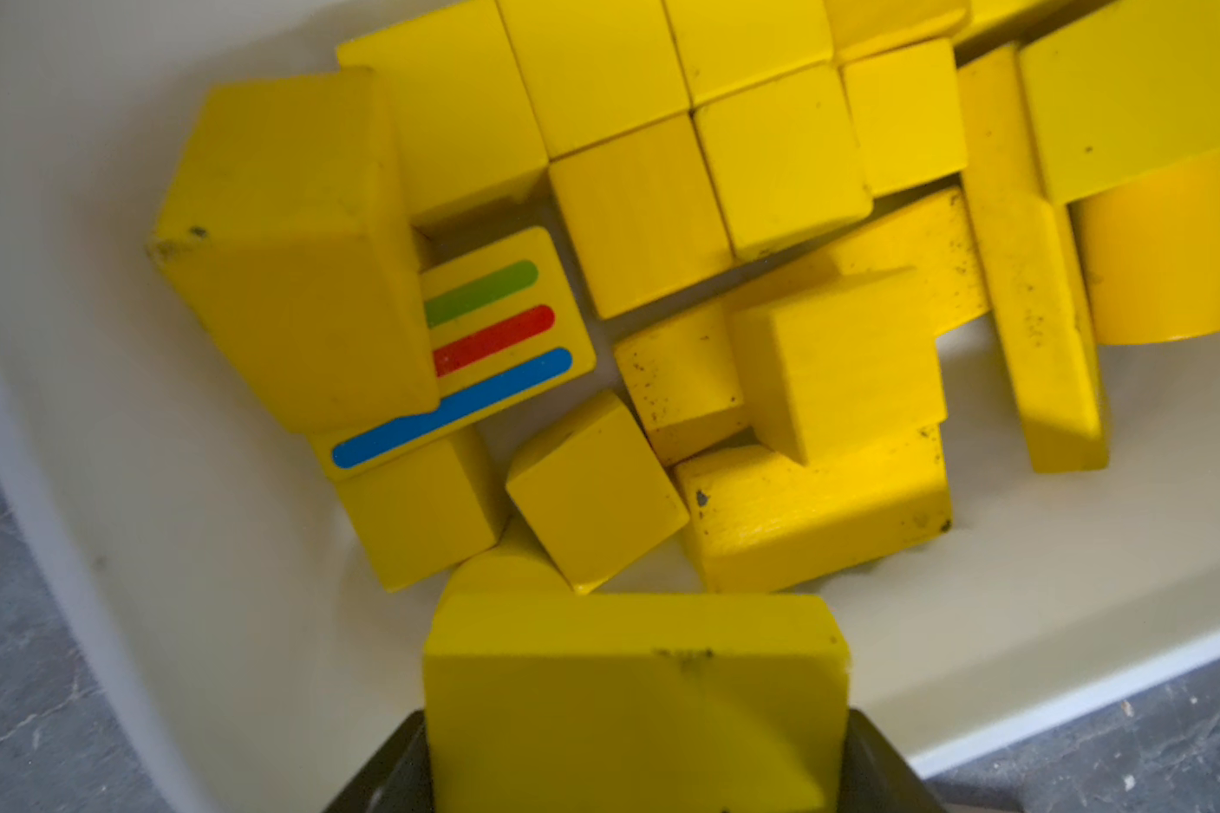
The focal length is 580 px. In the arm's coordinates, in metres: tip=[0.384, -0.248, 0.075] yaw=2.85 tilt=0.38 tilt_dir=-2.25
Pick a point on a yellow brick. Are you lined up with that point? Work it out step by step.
Yellow brick: at (630, 713)
Going straight down, the gripper lands at: (629, 745)
Gap right in the image ≈ -0.002 m
Gap up in the image ≈ 0.012 m
Image right, in the arm's axes = (cos(yaw), sin(yaw)) = (cos(2.85), sin(2.85)) = (-0.958, 0.287)
Image up, in the arm's axes = (-sin(yaw), cos(yaw)) = (-0.287, -0.958)
Move = gap right * image right + gap up * image up = -0.002 * (-0.958, 0.287) + 0.012 * (-0.287, -0.958) = (-0.002, -0.012) m
New position = tip + move = (0.384, -0.248) + (-0.002, -0.012) = (0.382, -0.260) m
Length of the move = sqrt((-0.002)^2 + (-0.012)^2) = 0.012 m
Lined up (within 0.02 m)? 0.012 < 0.02, so yes
